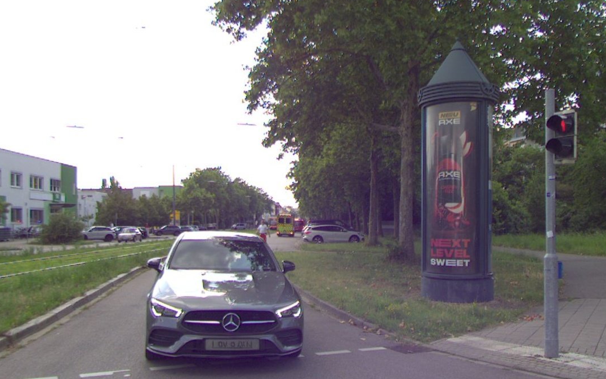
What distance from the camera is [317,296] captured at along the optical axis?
1166 cm

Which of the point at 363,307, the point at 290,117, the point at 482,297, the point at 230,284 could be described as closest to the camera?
the point at 230,284

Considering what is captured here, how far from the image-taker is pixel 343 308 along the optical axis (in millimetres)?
9946

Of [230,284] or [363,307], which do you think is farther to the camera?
[363,307]

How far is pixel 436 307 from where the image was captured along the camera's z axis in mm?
9741

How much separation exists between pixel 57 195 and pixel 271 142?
53.9 metres

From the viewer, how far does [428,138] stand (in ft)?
39.4

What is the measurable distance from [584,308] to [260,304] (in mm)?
7722

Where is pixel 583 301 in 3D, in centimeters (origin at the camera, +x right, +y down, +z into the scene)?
(601, 232, 1184)

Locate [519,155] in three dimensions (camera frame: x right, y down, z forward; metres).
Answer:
(27.10, -4.06, 70.11)

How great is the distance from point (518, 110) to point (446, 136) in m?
6.59

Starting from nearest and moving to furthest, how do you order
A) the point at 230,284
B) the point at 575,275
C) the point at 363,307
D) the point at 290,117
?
the point at 230,284
the point at 363,307
the point at 575,275
the point at 290,117

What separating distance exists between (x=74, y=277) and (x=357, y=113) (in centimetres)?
1466

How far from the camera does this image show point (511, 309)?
10.2 m

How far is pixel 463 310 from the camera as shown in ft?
31.8

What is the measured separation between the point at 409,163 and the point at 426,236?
7.46m

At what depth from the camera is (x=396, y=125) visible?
839 inches

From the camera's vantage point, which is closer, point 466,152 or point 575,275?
point 466,152

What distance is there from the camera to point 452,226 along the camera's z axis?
11437 mm

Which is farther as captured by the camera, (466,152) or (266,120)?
(266,120)

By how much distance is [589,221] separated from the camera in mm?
35845

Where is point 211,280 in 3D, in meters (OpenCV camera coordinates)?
(-1.03, 0.99, 6.25)

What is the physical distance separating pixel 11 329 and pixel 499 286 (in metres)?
10.6
